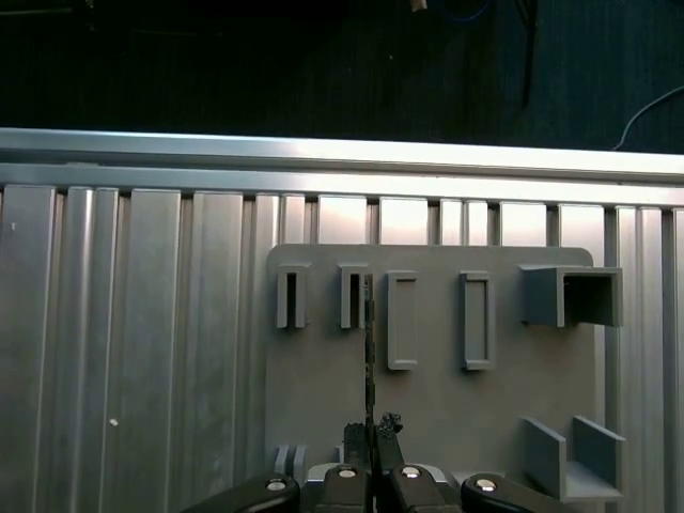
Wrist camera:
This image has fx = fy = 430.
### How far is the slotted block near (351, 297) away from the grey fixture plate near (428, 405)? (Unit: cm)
8.3 cm

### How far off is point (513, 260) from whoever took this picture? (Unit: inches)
Close to 10.5 in.

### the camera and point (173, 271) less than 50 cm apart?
Yes.

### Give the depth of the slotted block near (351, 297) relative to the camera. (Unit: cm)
24.9 cm.

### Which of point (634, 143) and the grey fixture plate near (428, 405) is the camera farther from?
That would be point (634, 143).

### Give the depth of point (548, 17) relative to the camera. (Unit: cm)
Close to 111.0 cm.

